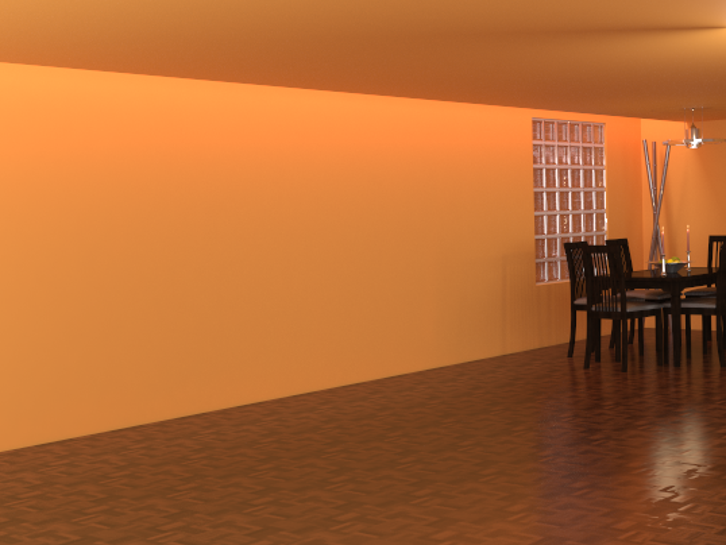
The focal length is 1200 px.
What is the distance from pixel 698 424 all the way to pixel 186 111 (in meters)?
3.05

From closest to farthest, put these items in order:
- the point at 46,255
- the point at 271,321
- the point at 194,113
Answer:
the point at 46,255, the point at 194,113, the point at 271,321

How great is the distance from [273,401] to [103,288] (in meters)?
1.30

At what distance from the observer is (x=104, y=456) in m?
5.33

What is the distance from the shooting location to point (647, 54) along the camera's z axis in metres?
5.32

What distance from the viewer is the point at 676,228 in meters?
9.90

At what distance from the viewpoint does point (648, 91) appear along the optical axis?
701 cm

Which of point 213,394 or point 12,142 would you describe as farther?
point 213,394

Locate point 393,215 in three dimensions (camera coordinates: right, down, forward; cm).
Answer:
(19, -37, 762)

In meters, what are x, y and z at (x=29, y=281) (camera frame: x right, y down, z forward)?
(-1.56, 0.04, 5.63)

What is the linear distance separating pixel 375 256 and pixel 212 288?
53.4 inches

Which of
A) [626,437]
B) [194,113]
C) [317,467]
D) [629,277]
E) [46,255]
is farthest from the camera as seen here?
[629,277]

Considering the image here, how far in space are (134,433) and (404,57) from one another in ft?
7.42

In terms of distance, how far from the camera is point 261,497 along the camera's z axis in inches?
176

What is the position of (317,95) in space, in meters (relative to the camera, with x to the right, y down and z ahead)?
(-0.27, -1.05, 7.09)

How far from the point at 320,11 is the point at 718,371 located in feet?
14.3

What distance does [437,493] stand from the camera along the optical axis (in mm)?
4417

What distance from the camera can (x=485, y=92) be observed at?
269 inches

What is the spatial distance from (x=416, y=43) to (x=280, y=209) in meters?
2.24

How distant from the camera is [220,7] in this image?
12.7 ft

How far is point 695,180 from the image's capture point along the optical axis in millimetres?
9759

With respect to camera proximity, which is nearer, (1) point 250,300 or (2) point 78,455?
(2) point 78,455
